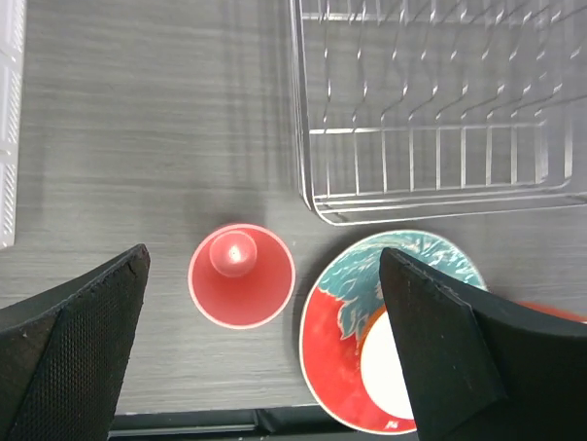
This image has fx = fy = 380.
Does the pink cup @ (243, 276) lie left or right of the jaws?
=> Left.
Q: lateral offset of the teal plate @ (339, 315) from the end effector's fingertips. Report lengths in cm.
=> Right: 7cm.
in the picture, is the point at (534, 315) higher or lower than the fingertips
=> Lower.
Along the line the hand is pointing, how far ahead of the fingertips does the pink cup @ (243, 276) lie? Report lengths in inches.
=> Around 4in.
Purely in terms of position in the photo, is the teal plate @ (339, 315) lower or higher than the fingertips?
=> Lower.
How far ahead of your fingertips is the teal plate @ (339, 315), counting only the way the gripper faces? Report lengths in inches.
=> Around 3in.
